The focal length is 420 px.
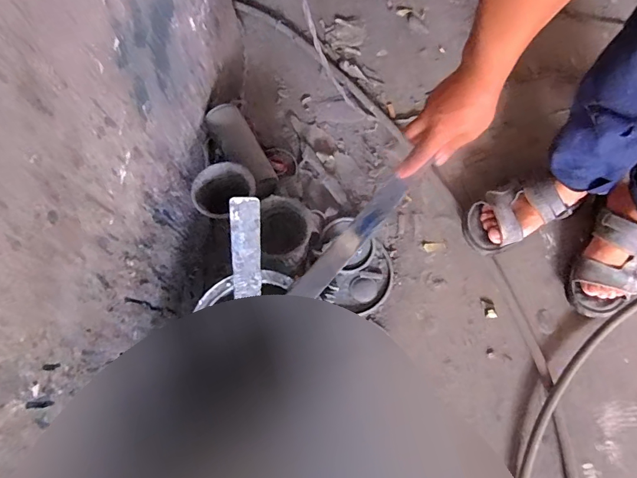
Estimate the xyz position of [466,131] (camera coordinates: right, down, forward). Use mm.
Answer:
(176, -127, 482)

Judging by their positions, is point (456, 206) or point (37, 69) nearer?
point (37, 69)

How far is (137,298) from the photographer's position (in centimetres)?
58.1

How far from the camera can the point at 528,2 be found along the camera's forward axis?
35.4 centimetres

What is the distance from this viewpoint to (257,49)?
88.6 cm

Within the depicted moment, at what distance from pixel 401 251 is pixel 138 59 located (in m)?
0.490

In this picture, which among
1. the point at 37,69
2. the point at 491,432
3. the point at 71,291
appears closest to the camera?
the point at 37,69

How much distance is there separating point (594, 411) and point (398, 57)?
758mm

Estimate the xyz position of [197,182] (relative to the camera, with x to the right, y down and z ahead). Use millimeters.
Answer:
(-183, -87, 661)

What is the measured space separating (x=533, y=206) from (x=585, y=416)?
349 millimetres

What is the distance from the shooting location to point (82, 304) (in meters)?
0.461

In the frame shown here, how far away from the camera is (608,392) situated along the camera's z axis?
65.3 cm

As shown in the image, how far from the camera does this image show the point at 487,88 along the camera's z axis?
1.449 ft

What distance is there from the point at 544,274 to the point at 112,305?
2.219 feet

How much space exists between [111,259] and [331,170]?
1.360ft

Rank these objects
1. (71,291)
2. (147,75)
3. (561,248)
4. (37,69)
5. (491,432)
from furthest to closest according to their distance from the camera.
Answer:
(561,248) > (491,432) > (147,75) > (71,291) > (37,69)

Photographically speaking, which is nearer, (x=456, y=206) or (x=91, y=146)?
(x=91, y=146)

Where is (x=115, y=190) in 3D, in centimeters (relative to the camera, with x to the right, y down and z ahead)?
(-23.1, -5.5, 50.1)

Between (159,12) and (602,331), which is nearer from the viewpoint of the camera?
(159,12)

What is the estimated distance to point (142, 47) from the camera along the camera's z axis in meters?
0.534

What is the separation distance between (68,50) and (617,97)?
0.636 metres

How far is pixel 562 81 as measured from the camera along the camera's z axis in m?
0.815

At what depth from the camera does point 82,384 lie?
47.0 cm
